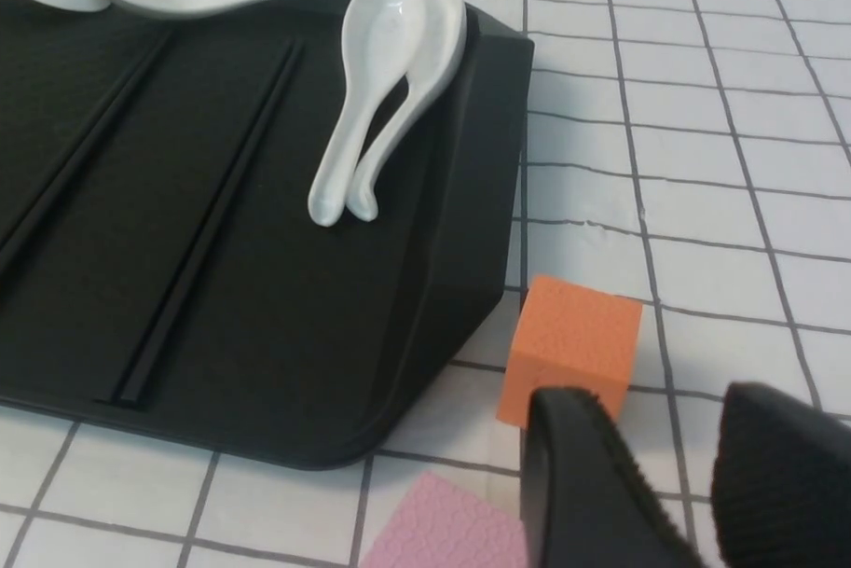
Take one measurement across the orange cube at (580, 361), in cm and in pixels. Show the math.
Actual size: about 3.1 cm
Edge pixels: (511, 346), (631, 373)
Size in pixels = sqrt((631 - 511)^2 + (373 - 346)^2) = 123 px
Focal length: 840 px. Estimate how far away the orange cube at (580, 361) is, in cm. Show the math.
Depth = focal length * actual size / size in pixels = 840 * 3.1 / 123 = 21.2 cm
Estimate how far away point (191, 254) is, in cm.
33.0
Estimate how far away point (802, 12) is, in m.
0.422
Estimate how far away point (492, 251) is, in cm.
27.2
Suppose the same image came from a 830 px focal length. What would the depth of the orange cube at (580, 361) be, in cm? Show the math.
Depth = focal length * actual size / size in pixels = 830 * 3.1 / 123 = 20.9 cm
